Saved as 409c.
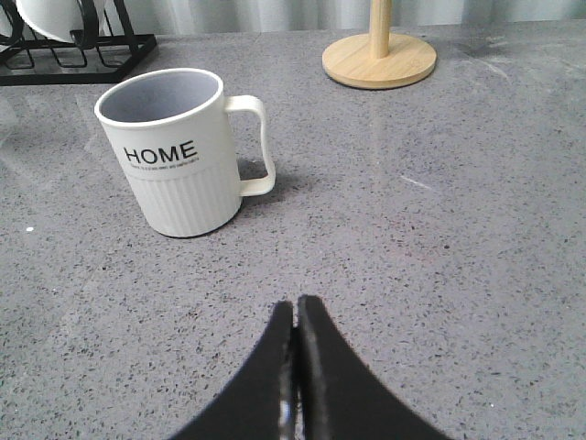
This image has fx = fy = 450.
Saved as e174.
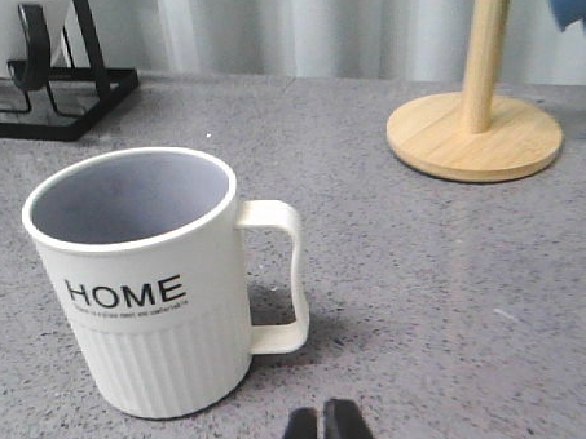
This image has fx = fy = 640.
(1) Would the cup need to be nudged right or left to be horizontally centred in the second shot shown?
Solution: right
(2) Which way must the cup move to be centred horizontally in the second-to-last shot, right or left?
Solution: right
